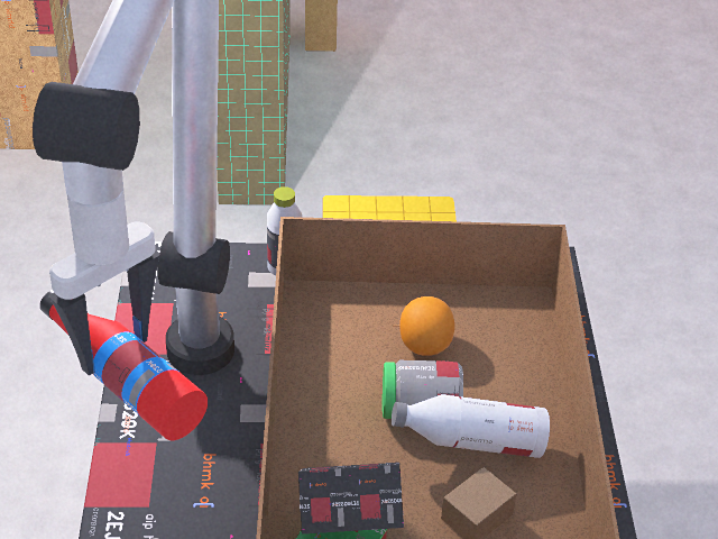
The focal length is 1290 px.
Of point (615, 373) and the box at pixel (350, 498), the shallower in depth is the box at pixel (350, 498).
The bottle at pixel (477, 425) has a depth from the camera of 1.59 m.
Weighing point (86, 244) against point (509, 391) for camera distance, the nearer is point (86, 244).
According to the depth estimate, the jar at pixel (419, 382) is 1.65 m from the camera.
